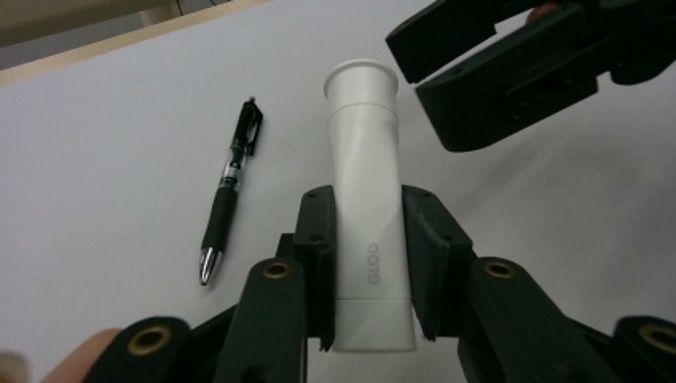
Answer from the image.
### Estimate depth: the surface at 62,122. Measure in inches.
10.1 in

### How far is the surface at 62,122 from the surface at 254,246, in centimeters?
19.8 cm

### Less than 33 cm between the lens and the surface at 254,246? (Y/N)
Y

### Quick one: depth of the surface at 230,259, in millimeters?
172 mm

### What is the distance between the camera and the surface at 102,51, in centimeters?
38.2 cm

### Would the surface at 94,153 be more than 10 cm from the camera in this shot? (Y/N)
Y

